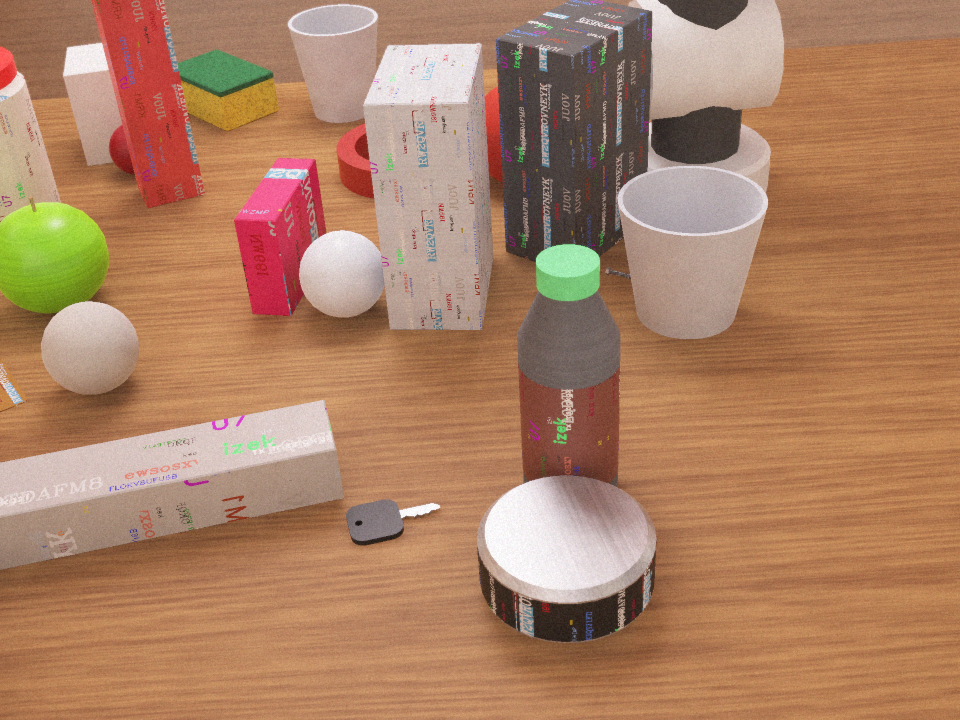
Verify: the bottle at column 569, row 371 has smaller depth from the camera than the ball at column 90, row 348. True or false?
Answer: true
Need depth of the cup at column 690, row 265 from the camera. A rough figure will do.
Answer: 692 millimetres
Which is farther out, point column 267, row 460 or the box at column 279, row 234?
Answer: the box at column 279, row 234
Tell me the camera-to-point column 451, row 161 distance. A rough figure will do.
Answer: 686 millimetres
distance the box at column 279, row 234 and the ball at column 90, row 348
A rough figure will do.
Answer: 139 millimetres
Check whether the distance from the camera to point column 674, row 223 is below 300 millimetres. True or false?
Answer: false
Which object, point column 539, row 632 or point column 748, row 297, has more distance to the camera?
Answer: point column 748, row 297
